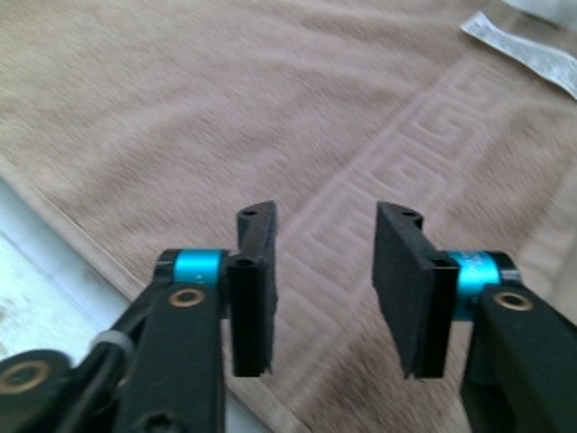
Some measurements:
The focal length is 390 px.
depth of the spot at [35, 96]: 20.1 cm.
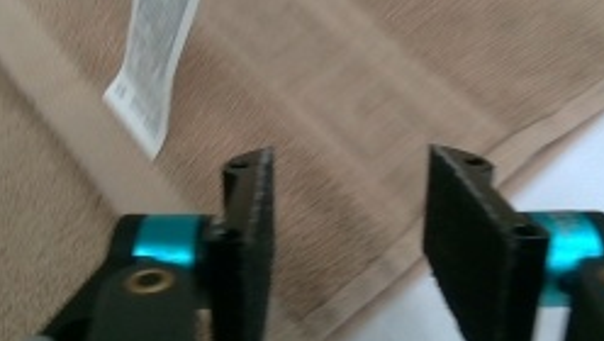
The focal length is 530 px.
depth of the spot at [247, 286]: 7.6 cm.
